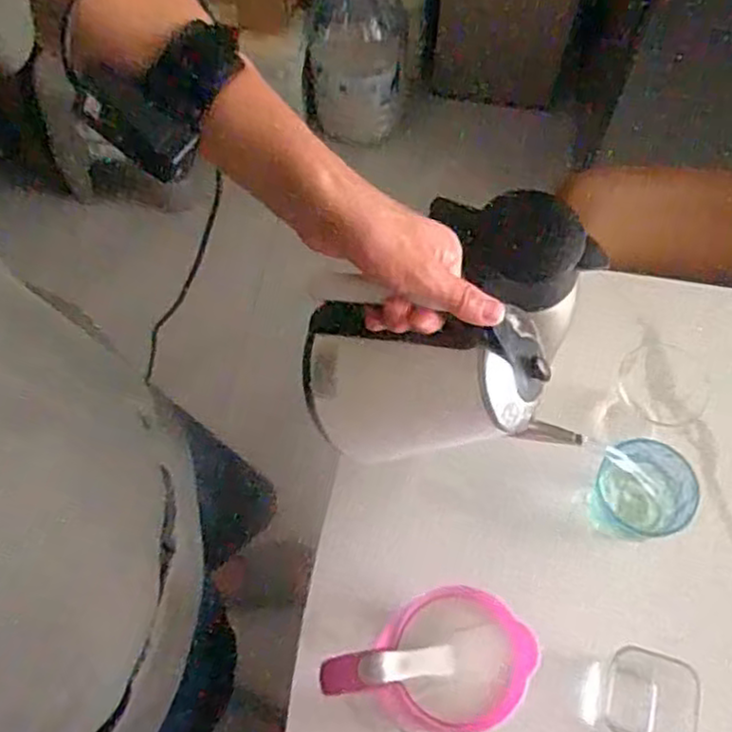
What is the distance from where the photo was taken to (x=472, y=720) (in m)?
0.455

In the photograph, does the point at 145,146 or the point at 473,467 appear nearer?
the point at 145,146

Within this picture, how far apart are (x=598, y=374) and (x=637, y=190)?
242 millimetres

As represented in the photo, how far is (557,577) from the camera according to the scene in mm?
704

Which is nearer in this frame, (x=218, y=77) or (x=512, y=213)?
(x=218, y=77)

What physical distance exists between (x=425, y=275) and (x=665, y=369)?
444 millimetres

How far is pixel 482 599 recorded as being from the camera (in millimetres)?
489

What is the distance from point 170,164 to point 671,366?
585 millimetres

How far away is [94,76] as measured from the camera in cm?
38.9

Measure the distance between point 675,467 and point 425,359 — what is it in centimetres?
28.0

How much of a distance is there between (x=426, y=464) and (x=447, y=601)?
29.3cm

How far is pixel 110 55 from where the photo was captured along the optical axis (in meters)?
0.390

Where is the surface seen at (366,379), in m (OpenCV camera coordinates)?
(0.000, 0.011, 0.552)

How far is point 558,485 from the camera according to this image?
0.745 m

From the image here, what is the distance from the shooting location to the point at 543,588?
70.1 cm

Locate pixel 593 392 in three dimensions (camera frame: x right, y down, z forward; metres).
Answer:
(0.238, 0.027, 0.753)

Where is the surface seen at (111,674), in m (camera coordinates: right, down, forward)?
(-0.148, 0.180, 0.419)

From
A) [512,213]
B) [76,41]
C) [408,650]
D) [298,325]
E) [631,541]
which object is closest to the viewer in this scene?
[76,41]

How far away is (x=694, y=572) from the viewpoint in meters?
0.689

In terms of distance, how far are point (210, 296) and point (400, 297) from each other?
15.1 centimetres

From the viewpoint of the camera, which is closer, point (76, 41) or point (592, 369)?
point (76, 41)

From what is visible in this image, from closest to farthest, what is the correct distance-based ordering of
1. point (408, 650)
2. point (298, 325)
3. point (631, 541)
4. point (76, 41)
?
1. point (76, 41)
2. point (408, 650)
3. point (298, 325)
4. point (631, 541)

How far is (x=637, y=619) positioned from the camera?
671mm
